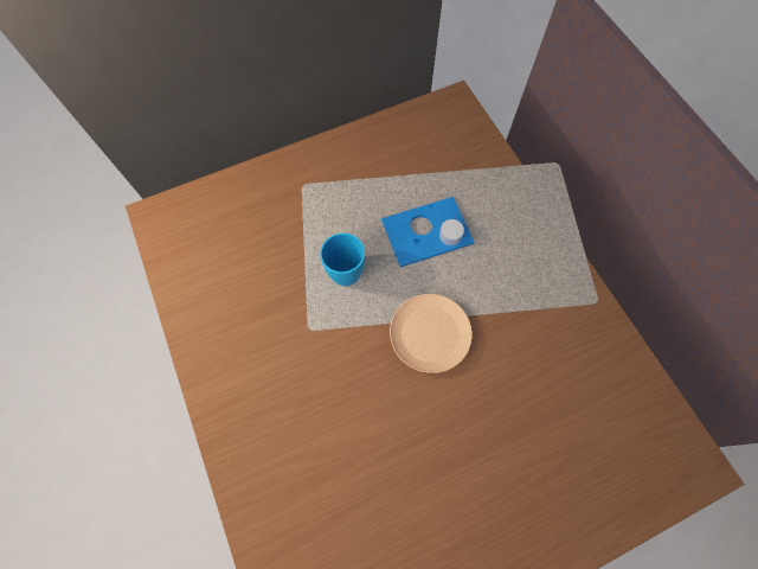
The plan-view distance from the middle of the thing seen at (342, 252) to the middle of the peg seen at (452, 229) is 0.239 meters.
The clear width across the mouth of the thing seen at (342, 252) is 0.080 meters.
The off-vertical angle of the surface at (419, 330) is 90°.
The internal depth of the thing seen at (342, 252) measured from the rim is 0.095 meters.
